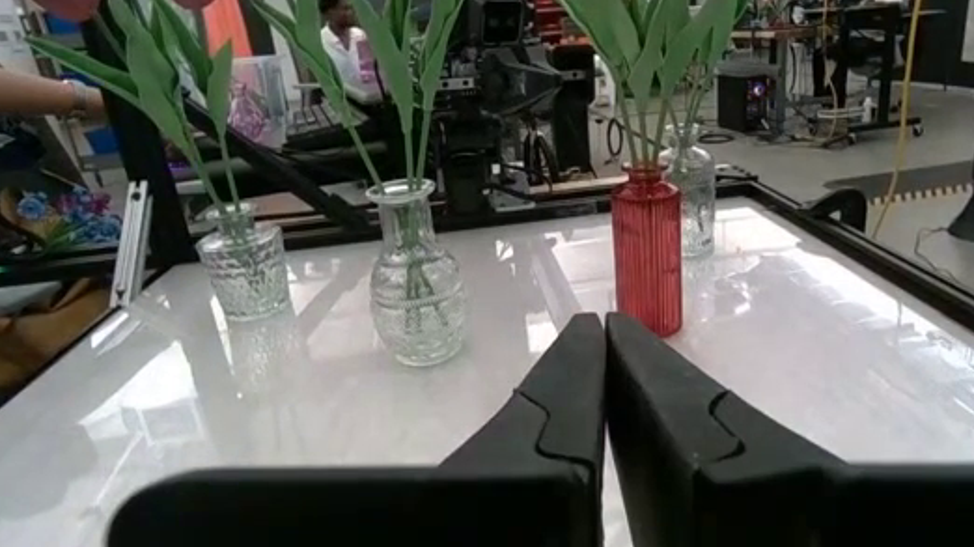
> From the fingertips, how far forward (along the gripper axis) is the red vase?
A. 222mm B. 154mm C. 320mm
C
> The red vase, relative to the gripper: left side or right side?
A. left B. right
B
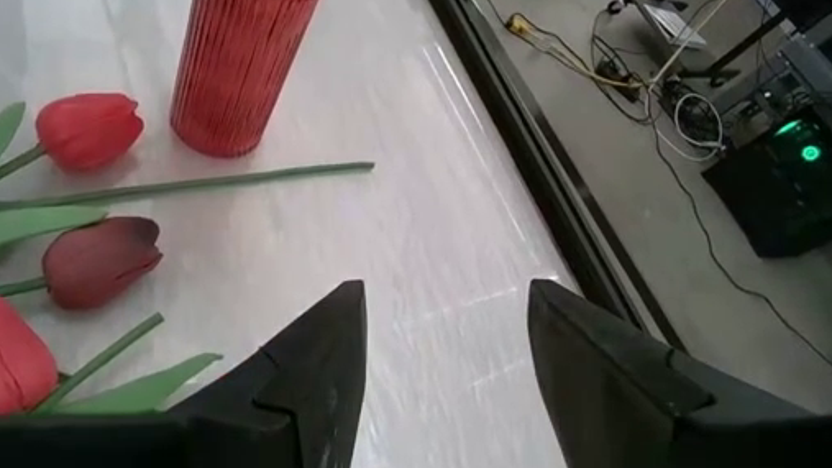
> From the fingertips, how far forward (along the gripper axis) is the red vase?
A. 77mm B. 149mm C. 290mm
B
> The red tulip, relative to the gripper: left side or right side?
A. right B. left
B
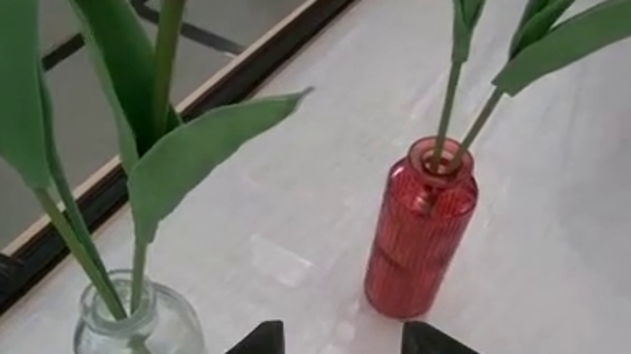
> From the fingertips, how far forward (along the gripper axis) is the red vase at [420, 229]?
A. 403mm B. 189mm
B
> The red vase at [420, 229], relative to the gripper: left side or right side?
A. right B. left
A
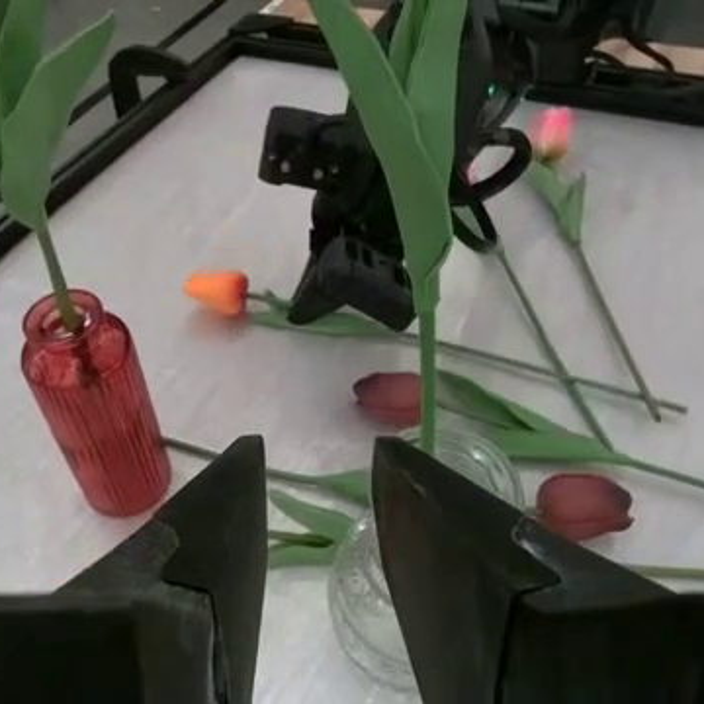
> From the fingertips, how far forward (along the gripper axis) is the red vase at [94, 399]?
A. 645mm B. 328mm C. 167mm D. 1266mm
C
> The red vase at [94, 399], relative to the gripper: left side or right side?
A. right B. left
B
